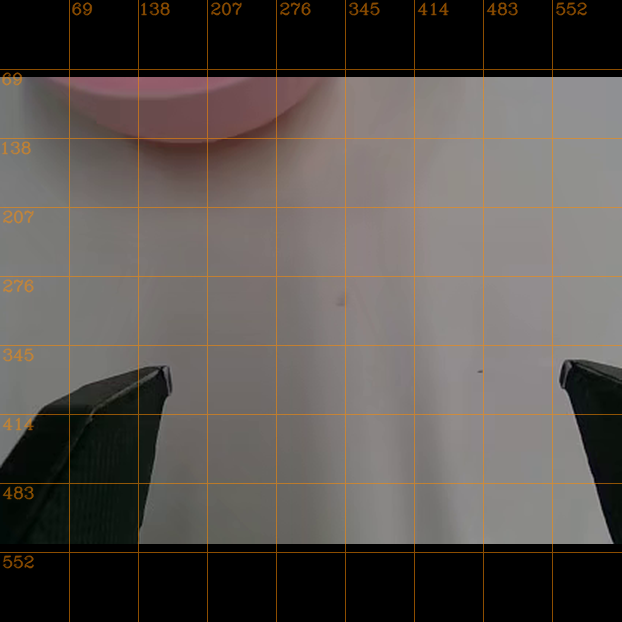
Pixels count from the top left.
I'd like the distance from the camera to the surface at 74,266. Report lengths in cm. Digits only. 22.9
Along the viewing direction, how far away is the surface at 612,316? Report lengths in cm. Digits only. 20.4
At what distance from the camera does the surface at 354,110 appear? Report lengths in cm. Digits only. 24.4
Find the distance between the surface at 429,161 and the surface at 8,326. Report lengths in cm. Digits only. 17.4
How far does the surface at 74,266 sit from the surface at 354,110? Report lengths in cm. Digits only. 12.9
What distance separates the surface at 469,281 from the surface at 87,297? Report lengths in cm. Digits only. 14.4
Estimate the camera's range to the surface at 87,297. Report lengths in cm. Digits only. 22.3
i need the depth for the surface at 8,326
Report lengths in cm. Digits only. 22.1
